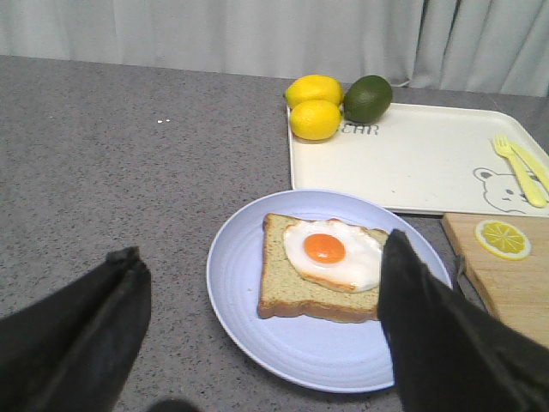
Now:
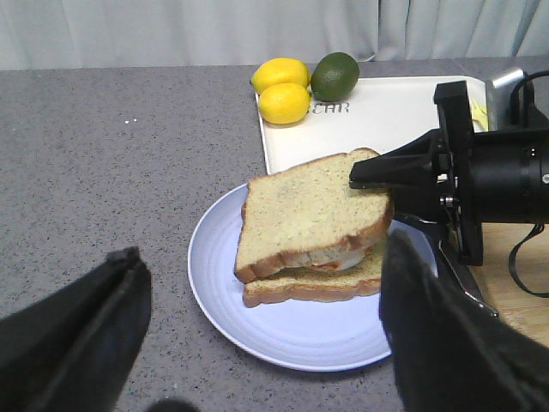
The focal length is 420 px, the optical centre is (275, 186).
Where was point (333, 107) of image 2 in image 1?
[362, 128]
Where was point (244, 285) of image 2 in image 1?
[260, 296]
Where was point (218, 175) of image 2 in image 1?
[243, 183]
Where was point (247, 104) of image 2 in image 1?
[278, 116]
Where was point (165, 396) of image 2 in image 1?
[171, 398]
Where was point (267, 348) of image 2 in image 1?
[276, 361]
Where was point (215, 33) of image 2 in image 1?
[254, 44]
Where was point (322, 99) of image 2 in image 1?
[353, 120]
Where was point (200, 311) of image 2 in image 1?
[213, 316]
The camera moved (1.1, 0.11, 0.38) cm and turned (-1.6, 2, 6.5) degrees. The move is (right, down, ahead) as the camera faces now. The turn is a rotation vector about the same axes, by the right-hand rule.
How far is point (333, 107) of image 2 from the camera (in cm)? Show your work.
Match in image 1: (362, 128)
Lens distortion: small
With the camera's turn undone = (362, 128) rotated by (1.6, -2, -6.5) degrees = (339, 108)
Shift in x = 339 - 333 = 6 px, too small to triangulate
Depth: about 64.3 cm
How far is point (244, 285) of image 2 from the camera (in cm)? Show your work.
Match in image 1: (260, 296)
Lens distortion: small
With the camera's turn undone = (260, 296) rotated by (1.6, -2, -6.5) degrees = (257, 286)
Shift in x = 257 - 244 = 13 px
Pixels from centre = 257 - 275 = -18 px
Depth = (focal length * move right - pixels from centre * move ahead) / shift = (420 * 1.1 - (-18) * 0.38) / 13 = (462 - (-6.84)) / 13 = 468.84 / 13 = 36.1 cm
